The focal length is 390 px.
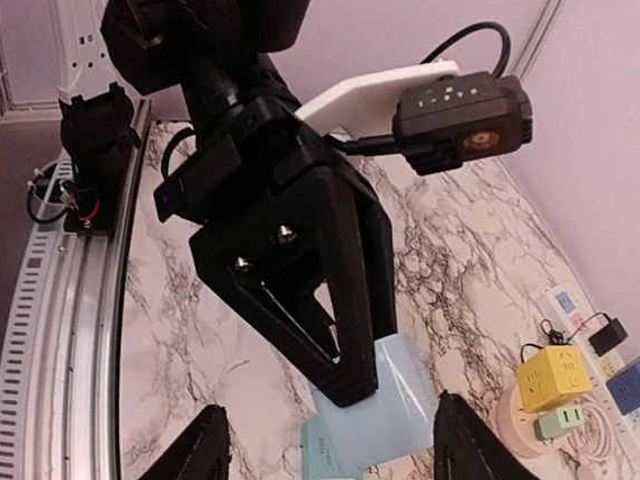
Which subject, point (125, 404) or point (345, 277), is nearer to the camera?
point (345, 277)

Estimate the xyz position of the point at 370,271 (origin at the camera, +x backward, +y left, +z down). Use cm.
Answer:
(-16.3, -2.1, 1.3)

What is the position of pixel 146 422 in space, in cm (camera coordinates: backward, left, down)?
(-31.2, 16.1, 17.1)

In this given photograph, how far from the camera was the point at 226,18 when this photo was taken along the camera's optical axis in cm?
15.1

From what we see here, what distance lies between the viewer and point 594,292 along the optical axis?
57.7 centimetres

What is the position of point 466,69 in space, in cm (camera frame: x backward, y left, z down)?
(-72.1, -30.8, -35.7)

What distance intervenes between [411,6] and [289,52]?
235mm

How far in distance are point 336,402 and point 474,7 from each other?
2.468 ft

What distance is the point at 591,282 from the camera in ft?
1.925

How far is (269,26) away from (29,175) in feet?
1.637

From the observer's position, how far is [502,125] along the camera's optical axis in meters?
0.127

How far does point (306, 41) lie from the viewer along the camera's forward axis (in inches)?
24.04

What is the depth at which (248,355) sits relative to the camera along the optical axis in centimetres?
38.4

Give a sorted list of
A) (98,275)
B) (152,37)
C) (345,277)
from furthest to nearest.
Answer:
1. (98,275)
2. (152,37)
3. (345,277)

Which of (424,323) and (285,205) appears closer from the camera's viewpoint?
(285,205)

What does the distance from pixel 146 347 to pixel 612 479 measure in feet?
1.999

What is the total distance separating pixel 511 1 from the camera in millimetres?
604

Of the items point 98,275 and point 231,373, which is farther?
point 98,275

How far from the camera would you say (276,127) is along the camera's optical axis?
0.419 ft

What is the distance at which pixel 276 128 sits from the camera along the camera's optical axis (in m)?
0.128

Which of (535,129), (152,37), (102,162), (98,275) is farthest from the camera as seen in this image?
(535,129)

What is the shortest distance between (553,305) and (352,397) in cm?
50.0

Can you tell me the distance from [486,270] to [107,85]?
0.565 meters
